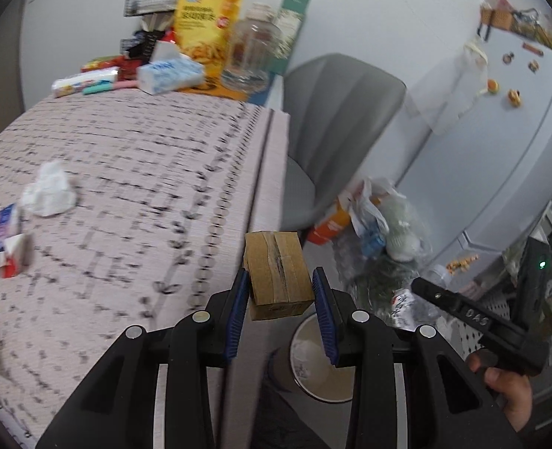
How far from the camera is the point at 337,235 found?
121.5cm

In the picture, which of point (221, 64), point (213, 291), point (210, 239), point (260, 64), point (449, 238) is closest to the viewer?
point (213, 291)

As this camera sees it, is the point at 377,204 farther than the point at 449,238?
Yes

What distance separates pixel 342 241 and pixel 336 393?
0.784m

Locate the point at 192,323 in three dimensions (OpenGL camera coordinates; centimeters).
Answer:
(-3.0, -3.6, -7.2)

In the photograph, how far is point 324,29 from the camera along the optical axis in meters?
0.611

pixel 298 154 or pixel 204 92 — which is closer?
pixel 204 92

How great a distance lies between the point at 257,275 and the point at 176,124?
1.006 feet

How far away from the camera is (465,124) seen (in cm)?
62.4

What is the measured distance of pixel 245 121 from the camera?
0.367 m

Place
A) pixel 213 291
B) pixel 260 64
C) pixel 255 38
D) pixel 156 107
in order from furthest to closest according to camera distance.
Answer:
pixel 260 64 > pixel 255 38 > pixel 156 107 > pixel 213 291

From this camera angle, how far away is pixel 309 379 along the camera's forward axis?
582 millimetres

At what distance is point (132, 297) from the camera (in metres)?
0.146

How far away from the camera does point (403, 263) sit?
82.0cm

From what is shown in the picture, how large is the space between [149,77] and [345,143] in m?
0.551

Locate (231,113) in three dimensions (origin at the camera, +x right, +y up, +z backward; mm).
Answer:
(-82, 201, -377)

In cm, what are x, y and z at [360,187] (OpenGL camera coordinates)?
(42.5, 18.2, -108.5)

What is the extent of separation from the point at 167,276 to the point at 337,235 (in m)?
1.128

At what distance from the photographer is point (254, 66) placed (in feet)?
1.459

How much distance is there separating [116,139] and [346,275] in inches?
41.95

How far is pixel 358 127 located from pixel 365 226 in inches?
21.24

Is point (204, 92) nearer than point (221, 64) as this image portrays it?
Yes

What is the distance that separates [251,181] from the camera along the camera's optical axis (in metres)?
0.268
